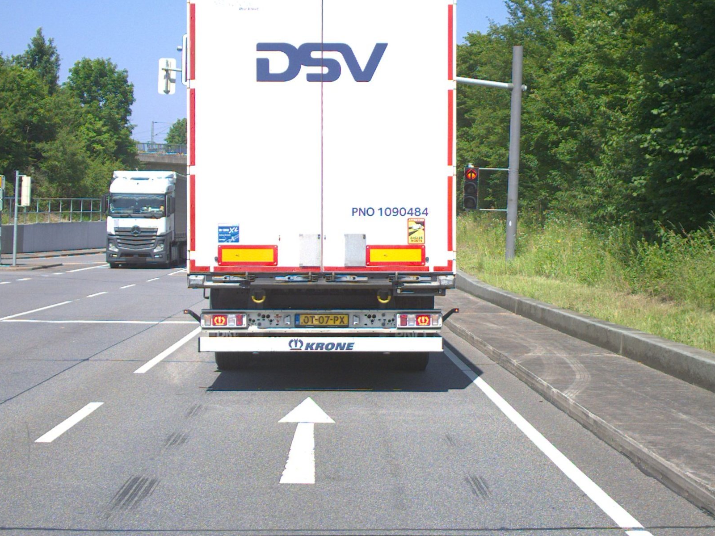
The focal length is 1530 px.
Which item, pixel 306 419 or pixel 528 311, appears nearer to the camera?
pixel 306 419

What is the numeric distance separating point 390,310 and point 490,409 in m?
2.66

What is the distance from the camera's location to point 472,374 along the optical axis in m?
17.6

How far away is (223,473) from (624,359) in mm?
9217

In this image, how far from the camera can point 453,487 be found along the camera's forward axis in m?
9.64

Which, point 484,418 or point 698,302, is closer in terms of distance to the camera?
point 484,418

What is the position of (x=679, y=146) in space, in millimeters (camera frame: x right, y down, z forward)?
(5530, -2076, 26325)

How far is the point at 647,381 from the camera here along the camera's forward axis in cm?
1556

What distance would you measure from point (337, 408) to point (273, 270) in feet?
4.74

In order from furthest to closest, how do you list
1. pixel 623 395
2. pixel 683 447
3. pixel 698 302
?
1. pixel 698 302
2. pixel 623 395
3. pixel 683 447

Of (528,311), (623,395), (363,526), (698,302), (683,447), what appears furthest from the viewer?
(528,311)

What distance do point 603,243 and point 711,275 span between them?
12.8 meters

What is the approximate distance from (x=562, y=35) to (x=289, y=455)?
37.8 m

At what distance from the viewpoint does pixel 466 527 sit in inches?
326

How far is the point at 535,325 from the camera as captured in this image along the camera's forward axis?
2550 cm

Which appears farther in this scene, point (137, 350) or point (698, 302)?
point (698, 302)

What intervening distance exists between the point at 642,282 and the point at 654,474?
17.4m

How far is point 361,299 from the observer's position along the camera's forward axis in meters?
17.8

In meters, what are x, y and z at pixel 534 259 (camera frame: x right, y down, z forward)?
(4.60, -0.22, 39.74)

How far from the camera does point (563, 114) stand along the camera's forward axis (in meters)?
45.7

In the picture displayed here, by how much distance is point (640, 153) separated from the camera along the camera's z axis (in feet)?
101

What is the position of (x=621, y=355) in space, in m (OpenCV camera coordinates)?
(3.28, 1.09, 19.08)

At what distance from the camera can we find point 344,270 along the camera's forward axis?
48.6 feet
